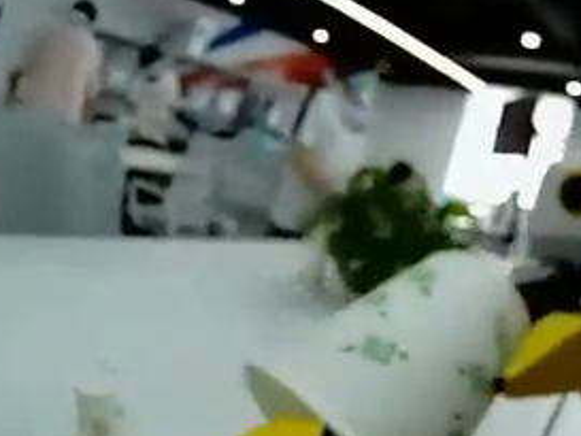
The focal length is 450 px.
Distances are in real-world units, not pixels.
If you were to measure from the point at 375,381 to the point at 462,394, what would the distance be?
0.029 meters

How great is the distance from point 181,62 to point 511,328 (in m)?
5.574

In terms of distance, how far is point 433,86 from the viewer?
5.860 m

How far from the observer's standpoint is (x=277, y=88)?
19.323ft

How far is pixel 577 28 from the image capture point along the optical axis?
341.7 centimetres

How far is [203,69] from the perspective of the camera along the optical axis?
17.522 ft

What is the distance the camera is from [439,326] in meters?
0.124

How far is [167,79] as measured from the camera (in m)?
4.491

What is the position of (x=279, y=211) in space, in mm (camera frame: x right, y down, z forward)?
(-44, -25, 1839)

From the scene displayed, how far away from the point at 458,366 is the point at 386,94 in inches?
258.56

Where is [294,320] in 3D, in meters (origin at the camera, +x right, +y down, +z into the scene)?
(0.002, 0.190, 0.857)

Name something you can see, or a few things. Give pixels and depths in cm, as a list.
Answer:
- green-printed cup (403, 377): 11.1 cm

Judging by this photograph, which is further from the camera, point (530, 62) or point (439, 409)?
point (530, 62)

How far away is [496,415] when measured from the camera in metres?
0.559

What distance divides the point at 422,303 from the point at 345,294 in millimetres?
940

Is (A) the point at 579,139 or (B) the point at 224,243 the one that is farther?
(A) the point at 579,139

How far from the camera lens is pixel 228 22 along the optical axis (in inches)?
213.87

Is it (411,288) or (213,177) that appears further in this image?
(213,177)
